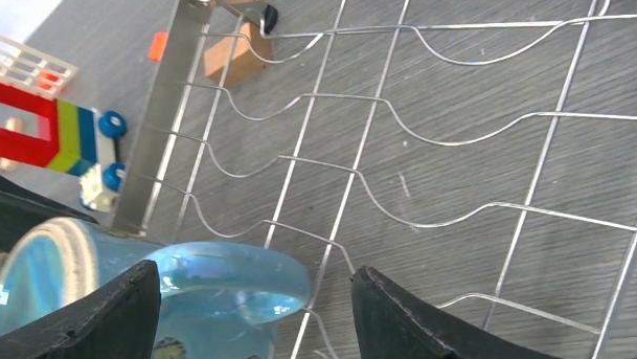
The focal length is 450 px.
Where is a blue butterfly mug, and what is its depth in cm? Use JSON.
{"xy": [236, 286], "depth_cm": 16.9}
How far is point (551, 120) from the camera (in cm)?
21.7
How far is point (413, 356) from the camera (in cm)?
9.0
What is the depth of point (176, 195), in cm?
40.1
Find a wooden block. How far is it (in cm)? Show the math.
Position in the image: (245, 64)
Endpoints: (208, 78), (263, 39)
Size in pixels = √((263 - 208)² + (78 - 39)²) = 67 px
Actual size ≈ 5.3 cm
Distance from the camera = focal length · actual size / size in pixels = 450 · 5.3 / 67 = 35.6 cm
